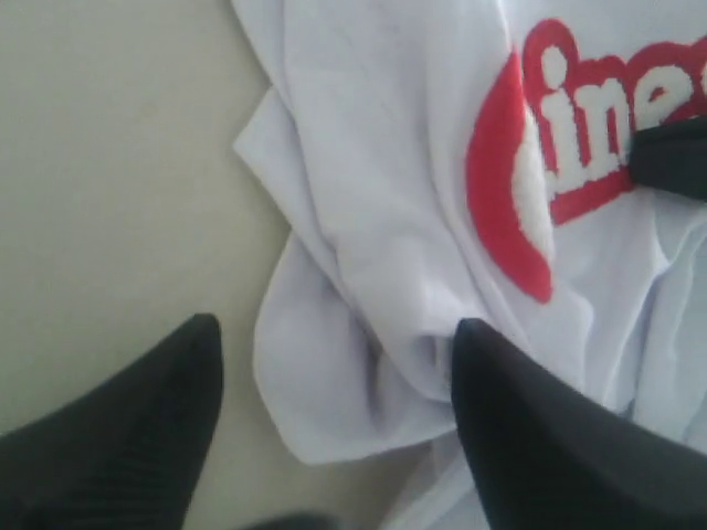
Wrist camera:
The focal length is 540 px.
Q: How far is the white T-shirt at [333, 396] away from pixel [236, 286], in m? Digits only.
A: 0.05
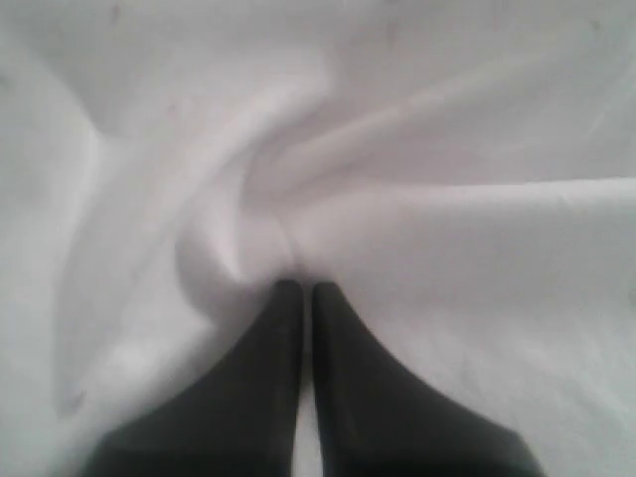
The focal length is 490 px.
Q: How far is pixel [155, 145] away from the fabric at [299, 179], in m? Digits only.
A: 0.04
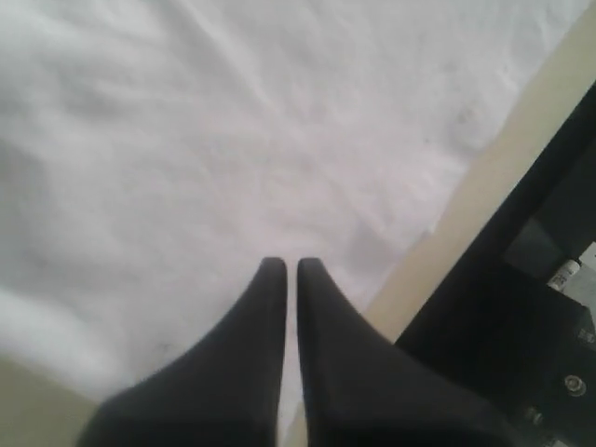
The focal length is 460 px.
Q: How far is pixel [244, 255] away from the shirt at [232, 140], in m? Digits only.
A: 0.05
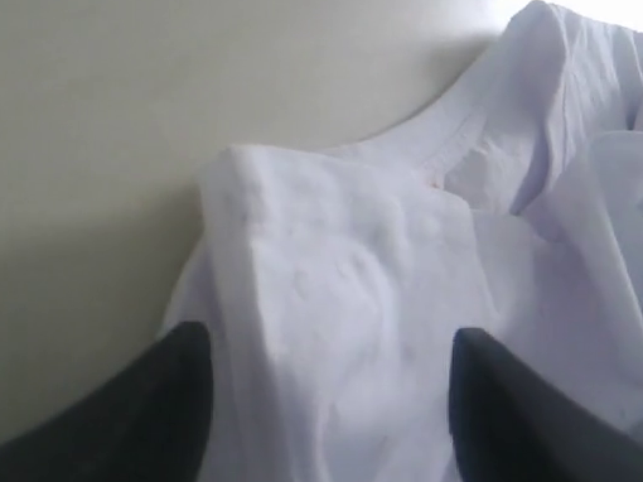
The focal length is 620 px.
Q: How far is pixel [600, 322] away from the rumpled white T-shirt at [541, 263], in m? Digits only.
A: 0.03
